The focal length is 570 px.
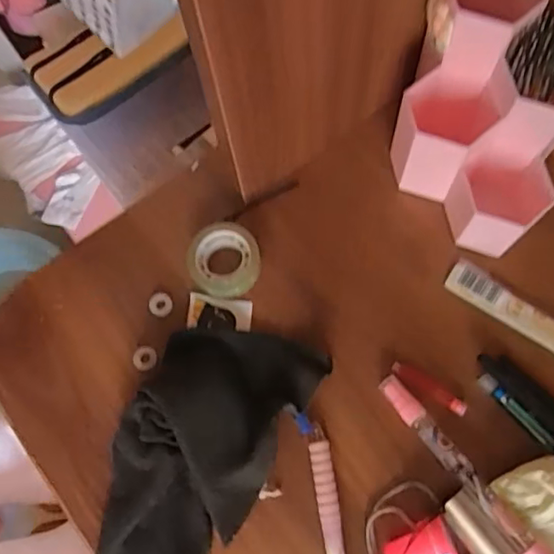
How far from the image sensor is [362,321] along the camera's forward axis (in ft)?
1.23

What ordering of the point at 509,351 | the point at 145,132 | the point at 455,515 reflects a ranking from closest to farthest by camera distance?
the point at 455,515 < the point at 509,351 < the point at 145,132

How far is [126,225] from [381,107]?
20.2 centimetres

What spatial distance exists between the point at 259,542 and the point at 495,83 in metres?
0.31

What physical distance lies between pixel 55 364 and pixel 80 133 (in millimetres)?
500

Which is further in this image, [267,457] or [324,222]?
[324,222]

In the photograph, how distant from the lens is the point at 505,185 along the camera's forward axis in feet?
1.28

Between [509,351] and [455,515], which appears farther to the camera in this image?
[509,351]

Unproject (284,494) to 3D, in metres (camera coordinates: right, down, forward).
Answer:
(0.005, 0.128, 0.345)

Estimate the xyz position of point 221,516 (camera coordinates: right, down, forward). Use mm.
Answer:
(-31, 136, 336)

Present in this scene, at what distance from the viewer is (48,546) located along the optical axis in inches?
32.91

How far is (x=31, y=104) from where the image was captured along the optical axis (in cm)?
112.1

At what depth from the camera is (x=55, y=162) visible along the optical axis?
1081 mm

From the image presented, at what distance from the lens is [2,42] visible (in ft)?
3.58

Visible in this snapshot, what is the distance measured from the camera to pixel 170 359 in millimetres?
355

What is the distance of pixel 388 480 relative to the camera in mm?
348

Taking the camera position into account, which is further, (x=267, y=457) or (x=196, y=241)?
(x=196, y=241)

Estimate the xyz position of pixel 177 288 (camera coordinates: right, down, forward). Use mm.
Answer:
(-65, 7, 384)

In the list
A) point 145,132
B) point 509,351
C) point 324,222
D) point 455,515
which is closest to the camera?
point 455,515

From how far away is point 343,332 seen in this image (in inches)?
14.74

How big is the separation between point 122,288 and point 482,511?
0.26m

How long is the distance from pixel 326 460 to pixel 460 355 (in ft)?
0.36
